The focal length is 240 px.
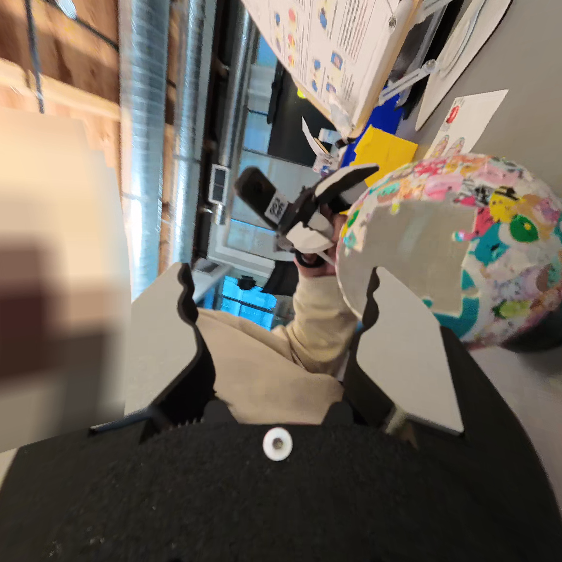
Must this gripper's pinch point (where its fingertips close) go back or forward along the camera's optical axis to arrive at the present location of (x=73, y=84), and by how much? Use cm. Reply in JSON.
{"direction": "forward", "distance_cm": 213.9}

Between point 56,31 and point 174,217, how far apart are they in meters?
1.952

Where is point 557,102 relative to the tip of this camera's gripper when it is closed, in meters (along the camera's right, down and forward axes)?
(0.216, -0.129, 0.041)

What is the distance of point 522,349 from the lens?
0.495 feet

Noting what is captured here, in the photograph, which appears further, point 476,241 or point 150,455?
point 476,241

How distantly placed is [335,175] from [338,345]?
0.290 m

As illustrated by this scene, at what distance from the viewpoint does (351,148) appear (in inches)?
47.93

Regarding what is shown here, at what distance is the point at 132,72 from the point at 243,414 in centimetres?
320.0

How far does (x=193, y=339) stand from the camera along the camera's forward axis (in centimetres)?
7.7

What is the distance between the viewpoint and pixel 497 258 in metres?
0.104

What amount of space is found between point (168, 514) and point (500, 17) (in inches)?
21.53

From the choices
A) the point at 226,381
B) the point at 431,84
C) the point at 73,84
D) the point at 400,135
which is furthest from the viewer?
the point at 73,84

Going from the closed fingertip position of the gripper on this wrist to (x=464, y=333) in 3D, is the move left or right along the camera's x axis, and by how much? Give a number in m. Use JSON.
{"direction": "right", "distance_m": 0.094}

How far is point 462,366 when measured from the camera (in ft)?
0.230

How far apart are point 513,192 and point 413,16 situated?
371 millimetres

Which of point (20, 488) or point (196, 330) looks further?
point (196, 330)

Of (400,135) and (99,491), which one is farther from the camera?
(400,135)

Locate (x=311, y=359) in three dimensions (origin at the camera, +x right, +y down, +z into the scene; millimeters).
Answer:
(56, 145, 436)

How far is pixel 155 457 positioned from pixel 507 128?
0.360 metres

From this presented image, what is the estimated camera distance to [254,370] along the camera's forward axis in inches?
14.80

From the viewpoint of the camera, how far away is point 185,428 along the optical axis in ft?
0.168

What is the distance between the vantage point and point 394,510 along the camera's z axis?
1.61 inches

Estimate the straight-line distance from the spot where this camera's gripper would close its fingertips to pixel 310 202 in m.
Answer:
0.191

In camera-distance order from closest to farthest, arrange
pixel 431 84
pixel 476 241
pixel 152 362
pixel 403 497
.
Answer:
pixel 403 497, pixel 152 362, pixel 476 241, pixel 431 84

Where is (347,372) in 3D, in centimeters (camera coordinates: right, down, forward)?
(2.1, 2.9, 7.4)

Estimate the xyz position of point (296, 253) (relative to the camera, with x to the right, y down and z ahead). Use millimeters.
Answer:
(21, -37, 316)

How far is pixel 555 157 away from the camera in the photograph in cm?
17.2
